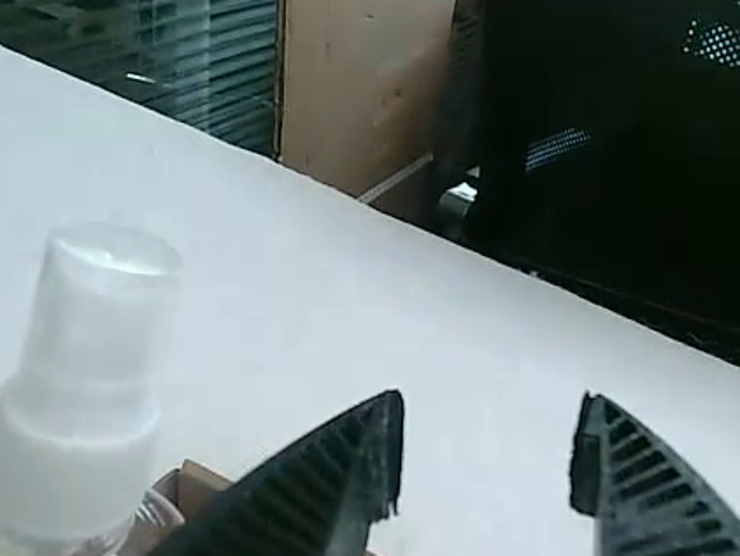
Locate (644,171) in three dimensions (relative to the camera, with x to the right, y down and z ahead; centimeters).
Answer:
(19.3, -7.6, 54.4)

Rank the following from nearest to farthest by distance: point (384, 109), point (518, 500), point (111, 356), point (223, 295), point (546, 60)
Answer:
point (111, 356), point (518, 500), point (223, 295), point (546, 60), point (384, 109)

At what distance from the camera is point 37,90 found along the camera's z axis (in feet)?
1.619

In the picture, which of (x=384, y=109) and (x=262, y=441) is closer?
(x=262, y=441)

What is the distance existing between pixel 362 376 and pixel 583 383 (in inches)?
4.09

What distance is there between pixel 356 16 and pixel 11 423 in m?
1.267

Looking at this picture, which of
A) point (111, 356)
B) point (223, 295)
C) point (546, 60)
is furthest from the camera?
point (546, 60)

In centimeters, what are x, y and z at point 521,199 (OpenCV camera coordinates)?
(11.9, -6.2, 61.3)

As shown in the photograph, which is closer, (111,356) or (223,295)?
(111,356)

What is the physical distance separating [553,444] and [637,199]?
0.959ft

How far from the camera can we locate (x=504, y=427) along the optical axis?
12.90 inches

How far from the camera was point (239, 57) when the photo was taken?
1219 millimetres

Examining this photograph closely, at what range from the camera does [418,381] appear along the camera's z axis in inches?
13.48

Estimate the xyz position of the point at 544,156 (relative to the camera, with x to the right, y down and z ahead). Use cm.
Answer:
(13.0, -9.0, 58.2)

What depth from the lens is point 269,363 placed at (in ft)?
1.106

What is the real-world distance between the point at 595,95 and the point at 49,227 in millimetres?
351

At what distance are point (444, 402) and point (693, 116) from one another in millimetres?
295

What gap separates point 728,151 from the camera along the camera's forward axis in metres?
0.504

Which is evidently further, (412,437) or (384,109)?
(384,109)

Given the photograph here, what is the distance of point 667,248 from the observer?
566 millimetres

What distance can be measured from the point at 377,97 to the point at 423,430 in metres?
1.222

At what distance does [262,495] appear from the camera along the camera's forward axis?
10.5 cm

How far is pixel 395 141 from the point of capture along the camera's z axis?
5.252 feet
